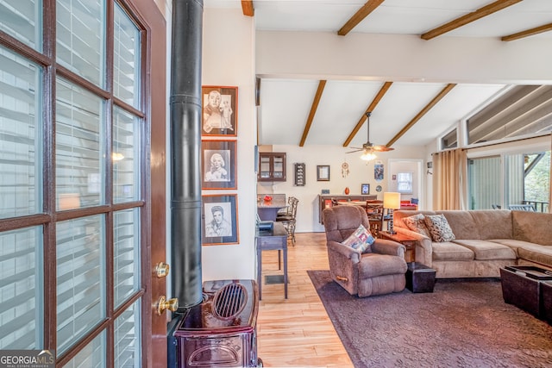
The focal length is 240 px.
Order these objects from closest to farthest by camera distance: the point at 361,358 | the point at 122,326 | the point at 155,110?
the point at 122,326
the point at 155,110
the point at 361,358

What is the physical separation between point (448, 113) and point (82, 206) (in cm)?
687

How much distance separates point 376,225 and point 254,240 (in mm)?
3303

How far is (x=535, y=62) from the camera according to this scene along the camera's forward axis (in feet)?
11.1

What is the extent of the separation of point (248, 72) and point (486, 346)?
315cm

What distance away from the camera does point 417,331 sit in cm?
225

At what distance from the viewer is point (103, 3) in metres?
0.65

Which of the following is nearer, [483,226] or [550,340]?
[550,340]

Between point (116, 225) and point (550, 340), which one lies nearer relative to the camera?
point (116, 225)

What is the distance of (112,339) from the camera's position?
2.09ft

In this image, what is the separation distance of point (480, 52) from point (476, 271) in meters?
3.02

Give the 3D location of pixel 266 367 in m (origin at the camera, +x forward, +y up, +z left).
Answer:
(1.81, -1.38, 0.07)

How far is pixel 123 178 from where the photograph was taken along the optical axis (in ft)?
2.48

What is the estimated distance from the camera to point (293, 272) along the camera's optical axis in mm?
3754

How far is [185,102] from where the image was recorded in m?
1.23

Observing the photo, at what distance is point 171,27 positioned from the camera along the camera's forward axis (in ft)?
4.36

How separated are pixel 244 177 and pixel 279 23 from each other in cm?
202

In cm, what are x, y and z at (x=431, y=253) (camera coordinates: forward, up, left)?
(329, -95, -212)

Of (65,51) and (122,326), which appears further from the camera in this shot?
(122,326)

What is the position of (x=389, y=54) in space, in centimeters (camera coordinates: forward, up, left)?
(325, 174, -152)

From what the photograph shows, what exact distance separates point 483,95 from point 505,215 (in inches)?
101

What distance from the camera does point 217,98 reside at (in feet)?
7.21

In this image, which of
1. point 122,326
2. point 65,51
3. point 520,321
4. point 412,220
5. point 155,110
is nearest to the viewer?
point 65,51
